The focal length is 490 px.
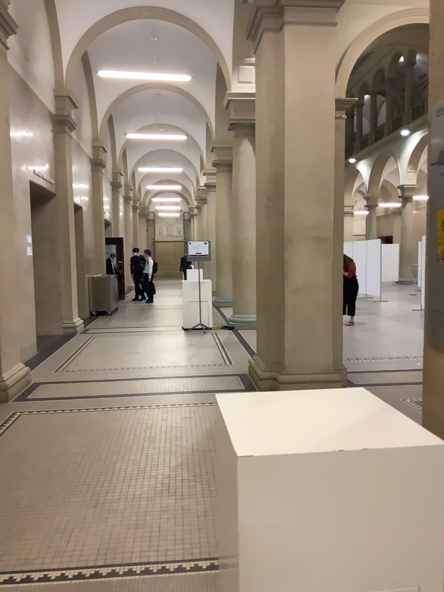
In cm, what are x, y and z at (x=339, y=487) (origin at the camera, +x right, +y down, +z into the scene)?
(33, 55, 135)

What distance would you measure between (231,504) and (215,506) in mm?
132

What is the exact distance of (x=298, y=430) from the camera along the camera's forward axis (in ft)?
4.87

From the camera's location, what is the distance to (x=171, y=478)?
10.9 feet

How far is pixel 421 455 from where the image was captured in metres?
1.37

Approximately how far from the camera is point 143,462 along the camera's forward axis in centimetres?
357

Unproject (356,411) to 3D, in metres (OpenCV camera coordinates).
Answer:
(0.45, 0.41, 1.65)

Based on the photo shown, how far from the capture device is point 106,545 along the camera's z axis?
2.58m

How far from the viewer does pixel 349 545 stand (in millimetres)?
1368

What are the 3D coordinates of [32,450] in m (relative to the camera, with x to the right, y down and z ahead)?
(-1.47, 1.25, 3.81)

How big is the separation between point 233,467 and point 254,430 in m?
0.14

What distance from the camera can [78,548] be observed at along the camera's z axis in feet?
8.40

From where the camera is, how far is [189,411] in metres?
4.70

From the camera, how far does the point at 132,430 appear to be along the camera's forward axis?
13.8ft
